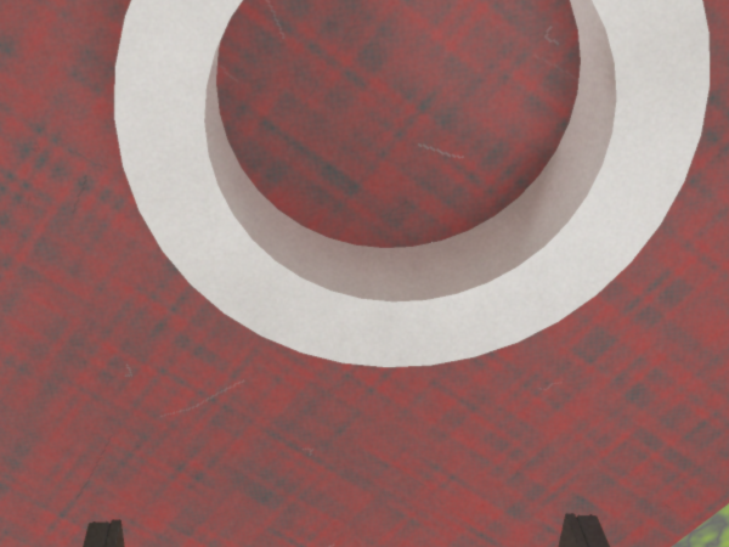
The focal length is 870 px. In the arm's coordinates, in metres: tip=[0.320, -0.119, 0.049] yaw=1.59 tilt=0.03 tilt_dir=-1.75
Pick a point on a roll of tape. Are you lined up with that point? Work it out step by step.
Roll of tape: at (434, 282)
Spot straight below the gripper: (332, 315)
Gap right in the picture ≈ 0.020 m
Gap up in the picture ≈ 0.020 m
Picture right, in the arm's axes = (cos(yaw), sin(yaw)) = (cos(1.59), sin(1.59)) = (-0.019, 1.000)
Picture up, in the arm's axes = (-sin(yaw), cos(yaw)) = (-1.000, -0.019)
Move = gap right × picture right + gap up × picture up = 0.020 × (-0.019, 1.000) + 0.020 × (-1.000, -0.019) = (-0.020, 0.020) m
New position = tip + move = (0.320, -0.119) + (-0.020, 0.020) = (0.300, -0.099) m
Length of the move = √((-0.020)² + 0.020²) = 0.028 m
Lined up (within 0.02 m)? 0.028 ≥ 0.02, so no
